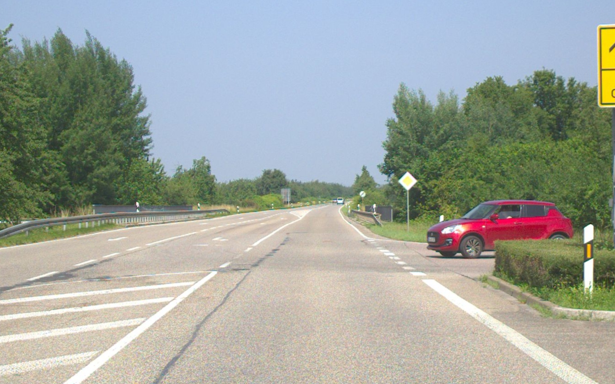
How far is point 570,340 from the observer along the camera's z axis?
1691cm

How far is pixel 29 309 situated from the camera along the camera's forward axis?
69.8 ft

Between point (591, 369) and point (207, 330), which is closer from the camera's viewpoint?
point (591, 369)

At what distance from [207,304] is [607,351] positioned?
26.6 ft

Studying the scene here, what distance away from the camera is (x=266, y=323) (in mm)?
19047

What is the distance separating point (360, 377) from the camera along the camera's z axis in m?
13.4

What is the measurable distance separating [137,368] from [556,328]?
6.15m

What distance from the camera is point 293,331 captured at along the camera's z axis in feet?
58.9

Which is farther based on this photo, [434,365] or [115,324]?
[115,324]

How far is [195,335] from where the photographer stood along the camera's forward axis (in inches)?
682

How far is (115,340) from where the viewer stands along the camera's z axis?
1666cm

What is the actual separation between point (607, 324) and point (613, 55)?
740cm

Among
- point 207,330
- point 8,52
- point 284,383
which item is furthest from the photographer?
point 8,52

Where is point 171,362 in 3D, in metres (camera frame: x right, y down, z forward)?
(-1.26, 1.57, 14.54)

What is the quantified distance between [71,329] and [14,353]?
266 centimetres

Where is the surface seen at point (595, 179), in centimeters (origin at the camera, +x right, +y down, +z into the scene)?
(1297, -56, 7090)

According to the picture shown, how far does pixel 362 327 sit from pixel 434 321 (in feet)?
4.71

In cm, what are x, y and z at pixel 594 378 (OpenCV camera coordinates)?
(244, 158, 1337)

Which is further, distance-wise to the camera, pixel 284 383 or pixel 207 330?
pixel 207 330

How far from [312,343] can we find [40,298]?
8.36m

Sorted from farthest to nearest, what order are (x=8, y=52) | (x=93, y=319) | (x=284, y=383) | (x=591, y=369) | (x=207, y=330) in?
(x=8, y=52) > (x=93, y=319) > (x=207, y=330) > (x=591, y=369) > (x=284, y=383)

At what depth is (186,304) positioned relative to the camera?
22.6 meters

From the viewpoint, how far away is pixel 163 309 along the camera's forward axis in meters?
21.5
